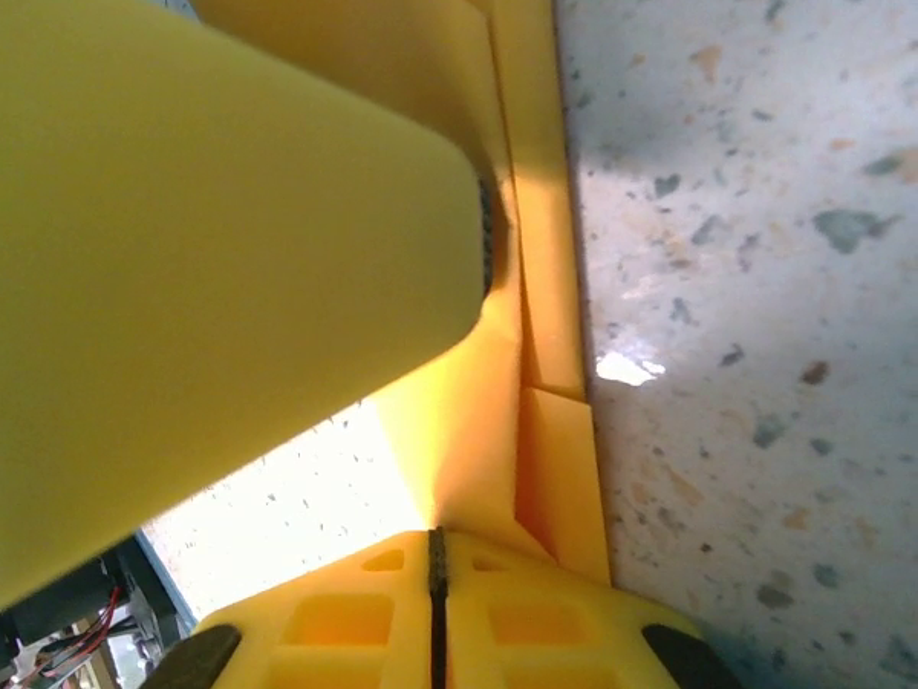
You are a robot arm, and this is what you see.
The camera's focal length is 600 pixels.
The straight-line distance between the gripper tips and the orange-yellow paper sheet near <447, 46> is 7.2 cm.
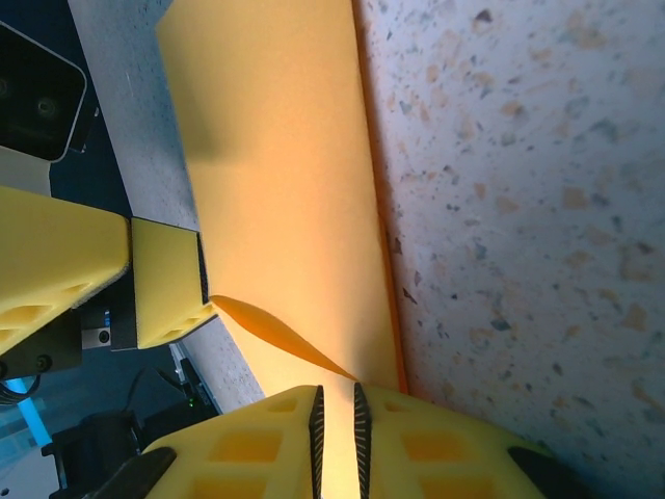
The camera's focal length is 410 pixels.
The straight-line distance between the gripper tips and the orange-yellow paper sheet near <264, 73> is 7.8 cm.
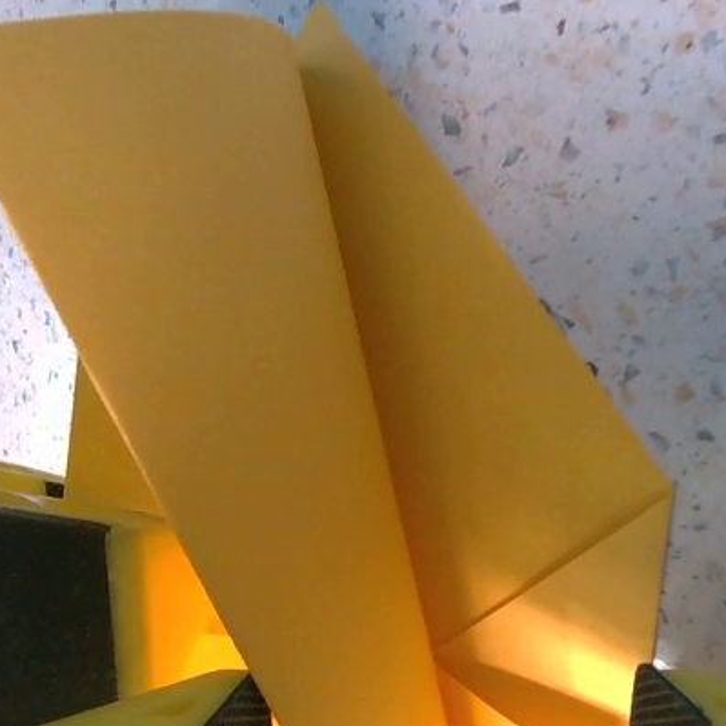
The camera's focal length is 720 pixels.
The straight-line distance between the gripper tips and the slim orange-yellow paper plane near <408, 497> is 4.0 cm.
